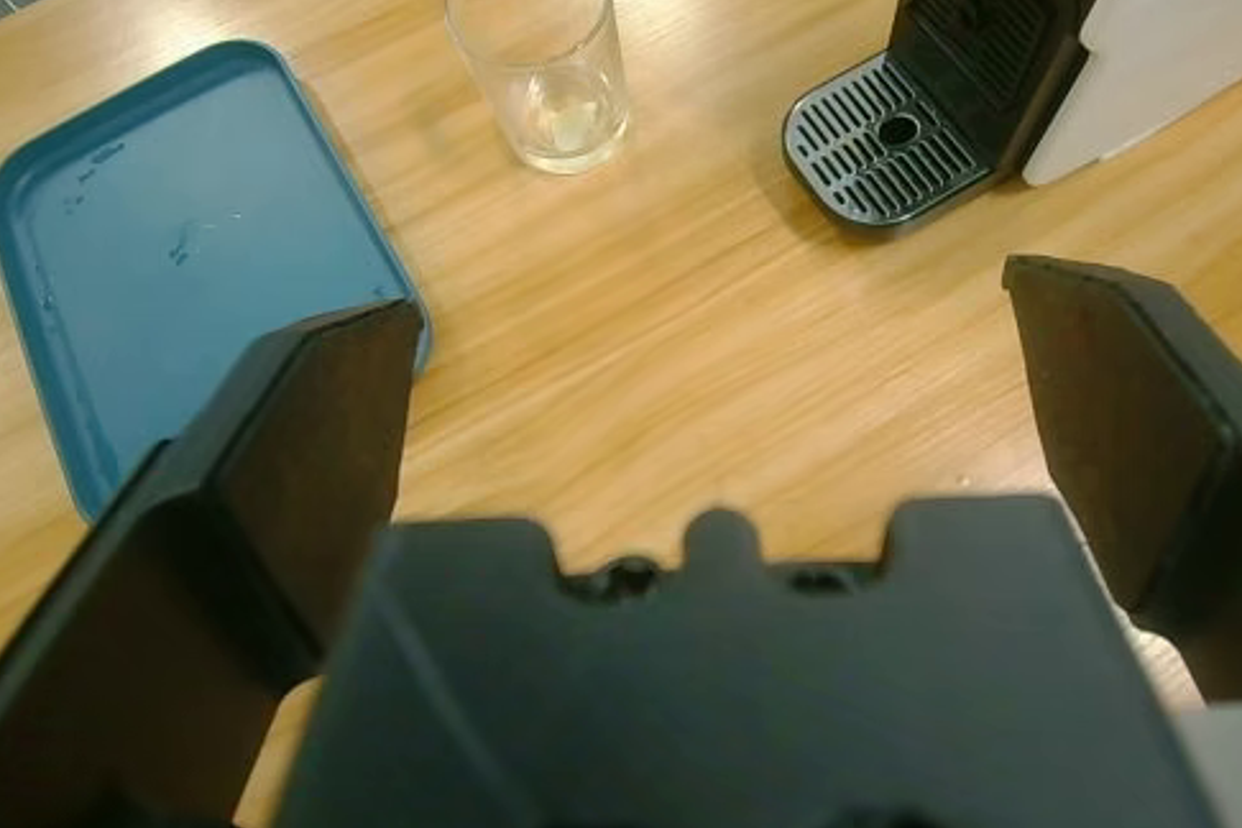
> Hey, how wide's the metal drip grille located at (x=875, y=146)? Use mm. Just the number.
72
